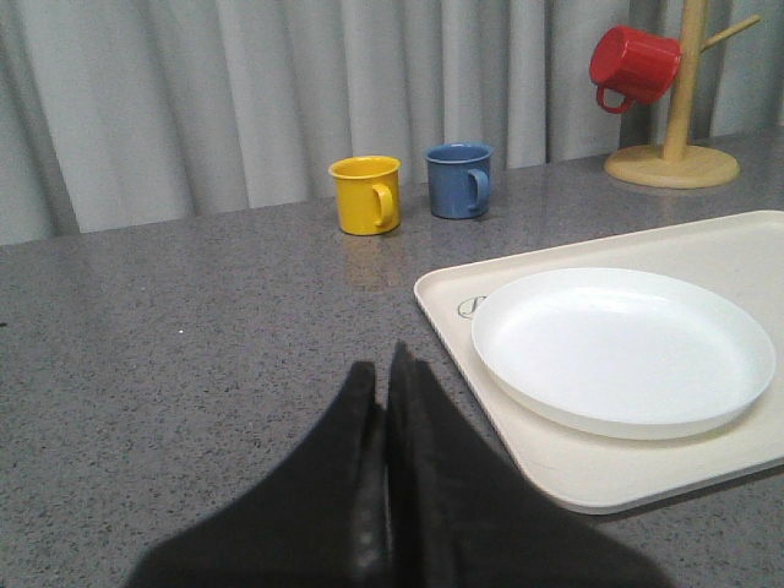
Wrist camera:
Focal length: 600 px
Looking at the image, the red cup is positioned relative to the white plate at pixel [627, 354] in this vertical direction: up.
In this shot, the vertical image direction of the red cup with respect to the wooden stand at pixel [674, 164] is up.
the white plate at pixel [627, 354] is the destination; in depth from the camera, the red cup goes closer
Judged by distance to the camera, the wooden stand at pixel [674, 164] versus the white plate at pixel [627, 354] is farther.
